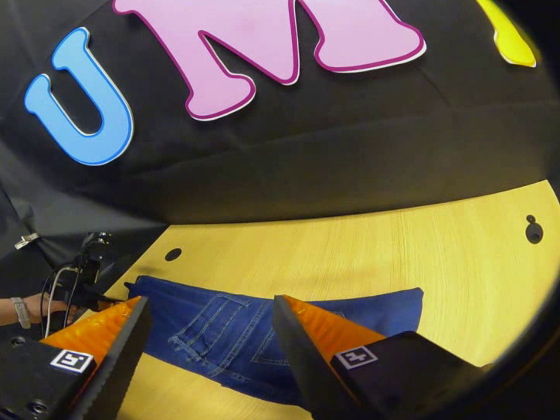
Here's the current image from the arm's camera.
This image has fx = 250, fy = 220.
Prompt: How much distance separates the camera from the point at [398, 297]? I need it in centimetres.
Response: 30cm.

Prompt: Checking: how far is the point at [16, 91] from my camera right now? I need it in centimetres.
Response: 26cm.

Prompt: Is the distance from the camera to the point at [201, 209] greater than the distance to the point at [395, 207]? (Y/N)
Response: Y.

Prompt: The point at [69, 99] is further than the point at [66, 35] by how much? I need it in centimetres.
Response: 10cm.

